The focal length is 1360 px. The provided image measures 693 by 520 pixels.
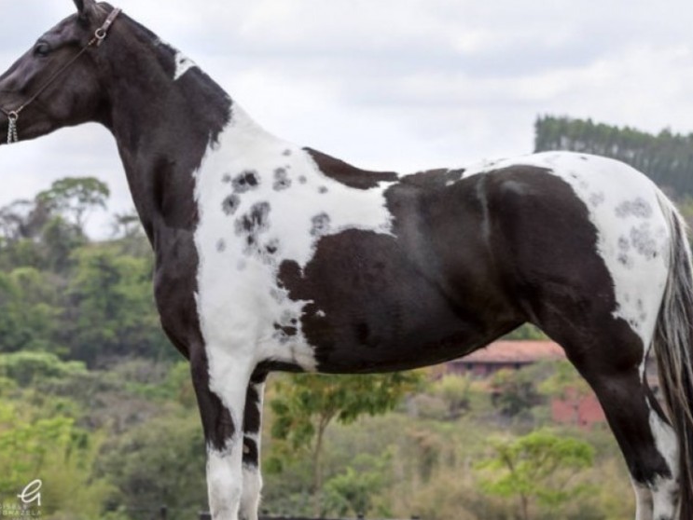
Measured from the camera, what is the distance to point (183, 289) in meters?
6.60

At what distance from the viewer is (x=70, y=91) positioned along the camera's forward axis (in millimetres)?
7193

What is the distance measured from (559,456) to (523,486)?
180cm

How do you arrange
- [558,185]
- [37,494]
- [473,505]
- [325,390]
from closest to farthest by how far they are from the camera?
[558,185]
[37,494]
[325,390]
[473,505]

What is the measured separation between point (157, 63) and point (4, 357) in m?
66.3

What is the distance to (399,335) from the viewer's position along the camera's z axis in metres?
6.44

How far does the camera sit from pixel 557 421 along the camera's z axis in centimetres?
6582

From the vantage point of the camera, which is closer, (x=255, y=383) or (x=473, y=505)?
(x=255, y=383)

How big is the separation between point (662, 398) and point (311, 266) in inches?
71.1

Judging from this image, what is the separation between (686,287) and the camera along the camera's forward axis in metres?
6.51

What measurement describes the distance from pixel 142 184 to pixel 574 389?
185 feet

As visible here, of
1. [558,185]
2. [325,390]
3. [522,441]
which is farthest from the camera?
[522,441]

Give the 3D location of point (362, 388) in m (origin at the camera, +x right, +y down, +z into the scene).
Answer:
(0.24, 1.98, 20.95)

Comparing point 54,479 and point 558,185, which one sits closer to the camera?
point 558,185

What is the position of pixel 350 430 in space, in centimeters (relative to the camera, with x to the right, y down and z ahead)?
(15, 681, 5436)

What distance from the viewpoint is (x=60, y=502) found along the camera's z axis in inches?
1584

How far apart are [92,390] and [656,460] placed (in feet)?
196

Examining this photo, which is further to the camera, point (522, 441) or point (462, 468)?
point (462, 468)

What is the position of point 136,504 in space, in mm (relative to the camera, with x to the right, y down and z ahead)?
(-6994, 8161, 45343)

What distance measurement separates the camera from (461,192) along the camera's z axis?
6.40 m

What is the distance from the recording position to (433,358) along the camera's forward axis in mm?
6615

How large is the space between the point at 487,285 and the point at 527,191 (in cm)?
48

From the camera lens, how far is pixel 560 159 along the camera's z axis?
21.2ft
